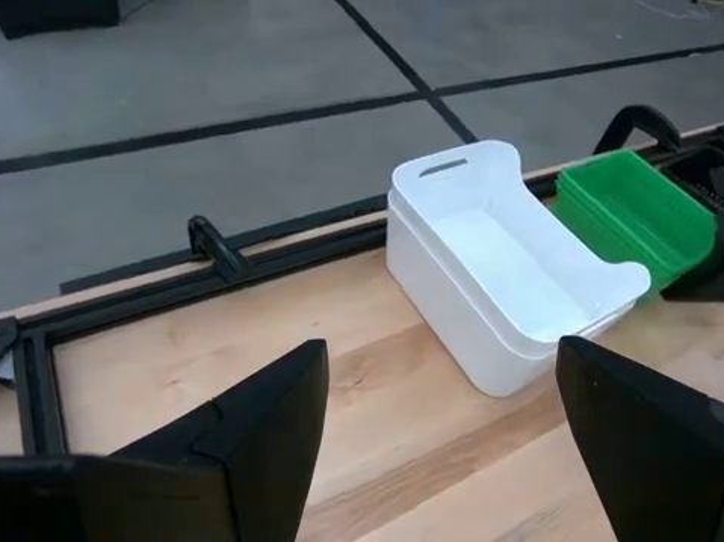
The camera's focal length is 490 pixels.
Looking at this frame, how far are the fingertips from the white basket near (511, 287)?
Something like 38.6 cm.
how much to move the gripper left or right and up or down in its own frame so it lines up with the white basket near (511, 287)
Shift 10.0 cm to the right and 12.0 cm down.
